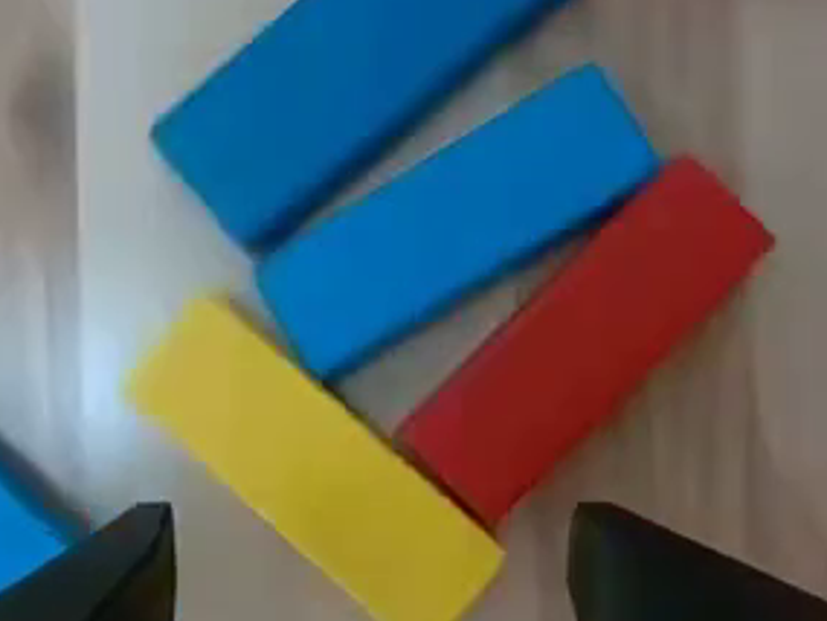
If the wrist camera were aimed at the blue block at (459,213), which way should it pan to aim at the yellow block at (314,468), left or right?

Left

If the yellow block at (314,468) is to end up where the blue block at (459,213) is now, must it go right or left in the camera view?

Right

